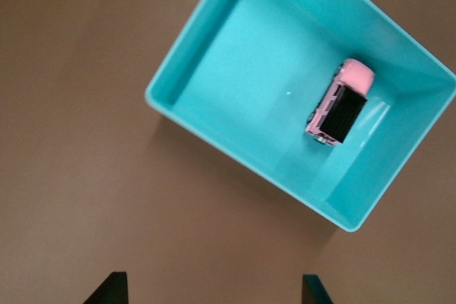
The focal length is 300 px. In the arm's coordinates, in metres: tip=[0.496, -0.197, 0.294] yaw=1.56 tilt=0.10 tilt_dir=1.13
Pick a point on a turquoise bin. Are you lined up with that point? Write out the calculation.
Turquoise bin: at (256, 55)
Spot straight below the gripper: (210, 180)
Offset right in the image ~ 0.070 m
Offset up in the image ~ 0.184 m
Image right, in the arm's axes = (cos(yaw), sin(yaw)) = (cos(1.56), sin(1.56)) = (0.011, 1.000)
Image up, in the arm's axes = (-sin(yaw), cos(yaw)) = (-1.000, 0.011)
Move = offset right * image right + offset up * image up = 0.070 * (0.011, 1.000) + 0.184 * (-1.000, 0.011) = (-0.183, 0.072) m
Target = tip + move = (0.496, -0.197) + (-0.183, 0.072) = (0.313, -0.125) m
Length of the move = sqrt((-0.183)**2 + 0.072**2) = 0.197 m
Lined up (within 0.02 m)? 0.197 >= 0.02, so no
